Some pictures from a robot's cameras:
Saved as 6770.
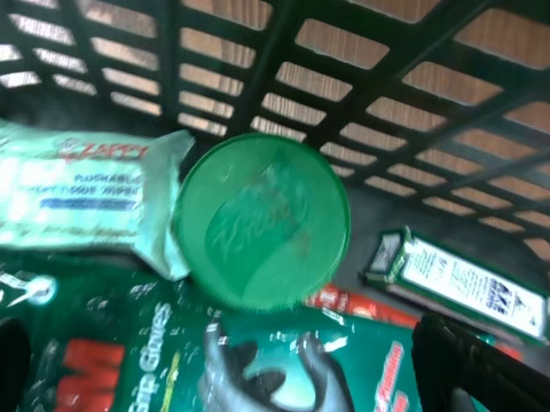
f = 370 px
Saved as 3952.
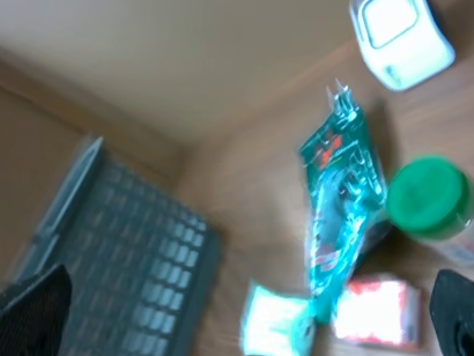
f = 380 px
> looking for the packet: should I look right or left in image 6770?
left
